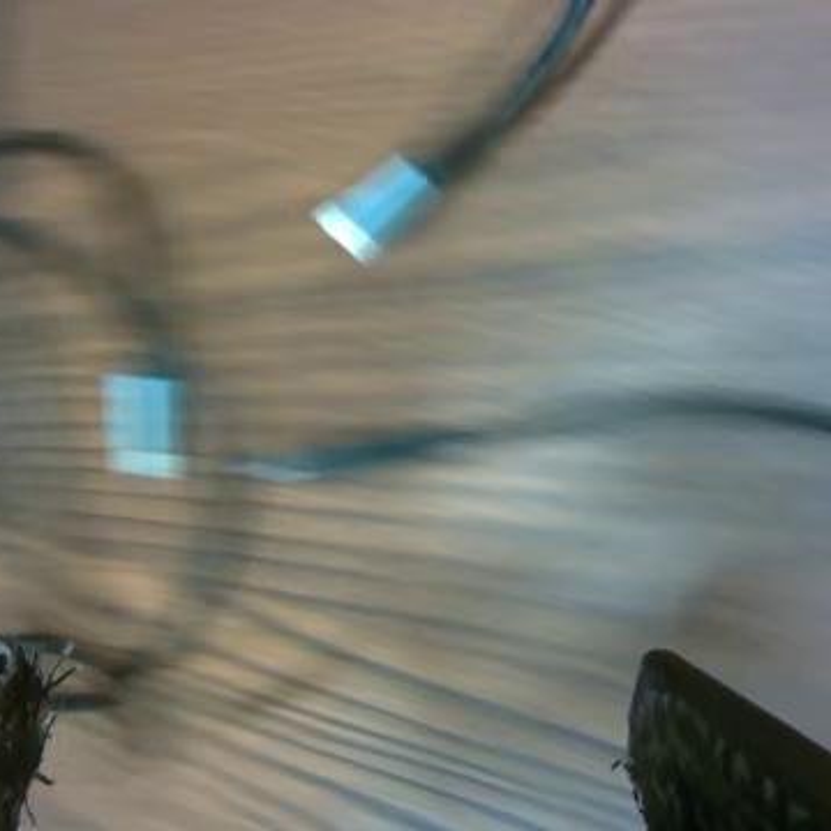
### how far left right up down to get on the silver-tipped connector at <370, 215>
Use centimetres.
right 0.5 centimetres / up 3.8 centimetres

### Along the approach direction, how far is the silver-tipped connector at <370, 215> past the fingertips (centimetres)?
11.9 centimetres

